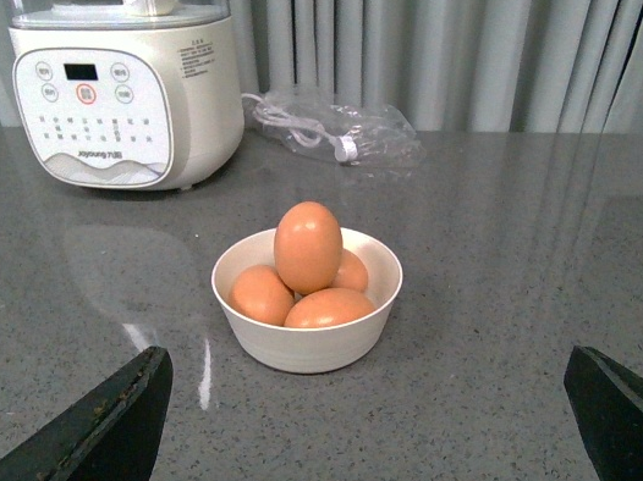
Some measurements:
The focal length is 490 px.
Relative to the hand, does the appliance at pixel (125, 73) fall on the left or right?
left
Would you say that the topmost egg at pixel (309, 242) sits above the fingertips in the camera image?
yep
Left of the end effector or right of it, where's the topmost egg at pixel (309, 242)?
left
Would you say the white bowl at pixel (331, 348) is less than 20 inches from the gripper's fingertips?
yep
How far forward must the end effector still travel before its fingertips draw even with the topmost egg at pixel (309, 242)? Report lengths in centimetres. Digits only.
17.7
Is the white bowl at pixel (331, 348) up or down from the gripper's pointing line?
down
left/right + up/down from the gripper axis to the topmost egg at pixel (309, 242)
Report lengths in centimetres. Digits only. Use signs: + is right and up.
-1.5, -7.0
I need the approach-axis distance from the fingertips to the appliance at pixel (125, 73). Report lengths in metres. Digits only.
0.374
